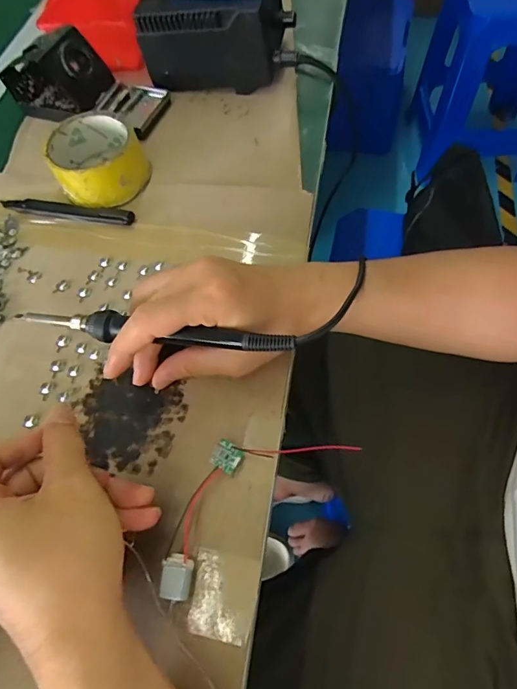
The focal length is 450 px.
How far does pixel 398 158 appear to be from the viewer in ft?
4.956

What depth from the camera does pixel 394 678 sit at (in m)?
0.361

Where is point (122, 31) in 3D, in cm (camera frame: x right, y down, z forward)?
(-15.5, -36.0, 50.2)

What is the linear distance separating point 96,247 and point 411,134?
1.405m

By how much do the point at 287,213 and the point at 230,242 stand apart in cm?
6.0

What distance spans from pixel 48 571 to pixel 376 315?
0.255m

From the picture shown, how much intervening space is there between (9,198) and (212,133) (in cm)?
21.6

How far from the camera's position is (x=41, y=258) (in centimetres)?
41.6

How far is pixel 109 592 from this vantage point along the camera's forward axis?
0.747 ft

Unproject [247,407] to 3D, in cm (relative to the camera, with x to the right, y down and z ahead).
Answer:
(-0.8, 4.5, 33.2)

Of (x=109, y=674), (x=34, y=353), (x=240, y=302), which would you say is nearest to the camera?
(x=109, y=674)

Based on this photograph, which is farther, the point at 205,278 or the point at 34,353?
the point at 34,353

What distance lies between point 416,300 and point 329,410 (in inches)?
6.58

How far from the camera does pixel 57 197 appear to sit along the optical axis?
1.460ft

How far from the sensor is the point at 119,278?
399 mm

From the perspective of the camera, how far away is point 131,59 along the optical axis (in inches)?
20.64

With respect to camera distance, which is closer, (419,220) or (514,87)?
(419,220)

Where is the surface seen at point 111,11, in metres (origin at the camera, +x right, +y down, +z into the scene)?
(-0.172, -0.391, 0.513)

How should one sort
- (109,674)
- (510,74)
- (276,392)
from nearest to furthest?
1. (109,674)
2. (276,392)
3. (510,74)

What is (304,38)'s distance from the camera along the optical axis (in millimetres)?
540

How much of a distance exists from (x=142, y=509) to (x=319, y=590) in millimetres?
208

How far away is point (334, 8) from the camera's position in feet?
1.813

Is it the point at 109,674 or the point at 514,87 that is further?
the point at 514,87
